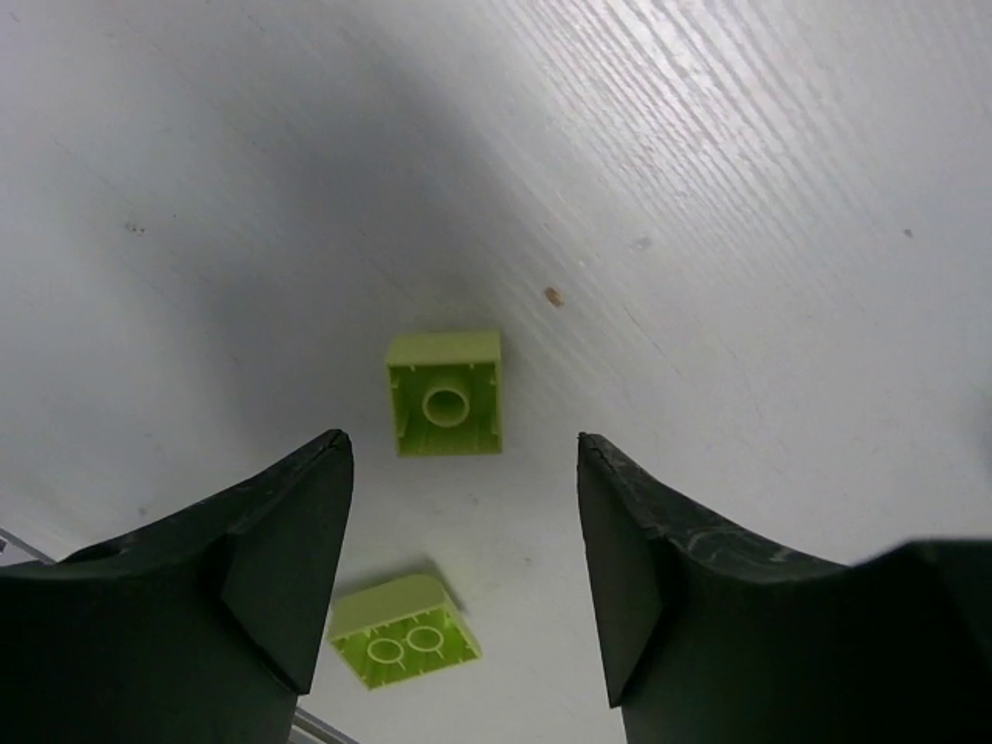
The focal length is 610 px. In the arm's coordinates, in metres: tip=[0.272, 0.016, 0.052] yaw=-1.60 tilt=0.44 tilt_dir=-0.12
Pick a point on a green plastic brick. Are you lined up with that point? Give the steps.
Green plastic brick: pixel (397, 631)
Going straight down, the gripper lands at: (462, 399)
Error right in the image: about -0.025 m
Error up in the image: about -0.098 m
Image right, in the arm's axes = (cos(yaw), sin(yaw)) = (cos(-1.60), sin(-1.60)) = (-0.029, -1.000)
Image up, in the arm's axes = (-sin(yaw), cos(yaw)) = (1.000, -0.029)
Move = error right * image right + error up * image up = -0.025 * (-0.029, -1.000) + (-0.098) * (1.000, -0.029) = (-0.097, 0.028) m
New position = tip + move = (0.272, 0.016) + (-0.097, 0.028) = (0.175, 0.044) m
Length of the move = sqrt((-0.097)^2 + 0.028^2) = 0.101 m
Lined up (within 0.02 m)? 0.101 >= 0.02, so no
